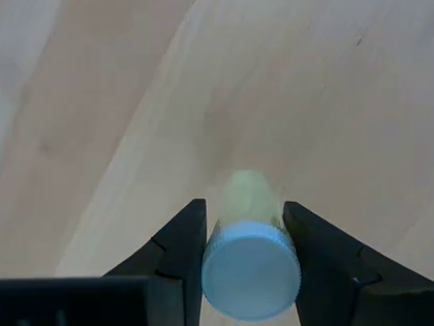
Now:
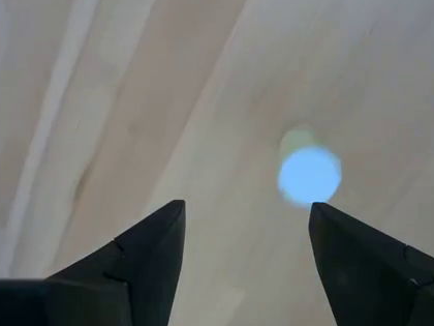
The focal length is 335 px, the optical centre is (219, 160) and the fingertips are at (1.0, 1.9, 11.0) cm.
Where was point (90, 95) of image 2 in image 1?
out of view
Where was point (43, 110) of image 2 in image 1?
out of view
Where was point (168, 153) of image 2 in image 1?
[94, 181]
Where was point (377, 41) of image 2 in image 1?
[369, 51]
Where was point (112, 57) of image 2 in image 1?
[13, 48]
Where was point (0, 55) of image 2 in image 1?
out of view
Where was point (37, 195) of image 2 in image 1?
out of view
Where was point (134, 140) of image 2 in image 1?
[47, 162]
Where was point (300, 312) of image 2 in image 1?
out of view
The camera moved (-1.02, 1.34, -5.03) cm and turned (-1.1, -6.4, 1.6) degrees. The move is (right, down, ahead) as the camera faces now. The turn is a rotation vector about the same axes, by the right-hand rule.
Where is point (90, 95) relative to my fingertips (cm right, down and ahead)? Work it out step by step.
Same point in image 1: out of view, so can't triangulate
Depth by eye ≈ 21.9 cm
Right of the camera = (x − centre x) × depth ÷ focal length = (90 − 219) × 21.9 ÷ 335 = -8.4 cm
Down from the camera = (y − centre y) × depth ÷ focal length = (95 − 160) × 21.9 ÷ 335 = -4.2 cm
Offset = (right, down, depth) − fingertips = (-8.4, -4.2, 21.9) − (1.0, 1.9, 11.0) = (-9.4, -6.1, 10.9) cm
Between the fingers? no
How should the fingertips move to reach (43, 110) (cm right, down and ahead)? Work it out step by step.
Same point in image 1: out of view, so can't triangulate
Depth by eye ≈ 22.7 cm
Right of the camera = (x − centre x) × depth ÷ focal length = (43 − 219) × 22.7 ÷ 335 = -11.9 cm
Down from the camera = (y − centre y) × depth ÷ focal length = (110 − 160) × 22.7 ÷ 335 = -3.4 cm
Offset = (right, down, depth) − fingertips = (-11.9, -3.4, 22.7) − (1.0, 1.9, 11.0) = (-12.9, -5.3, 11.7) cm
Between the fingers? no
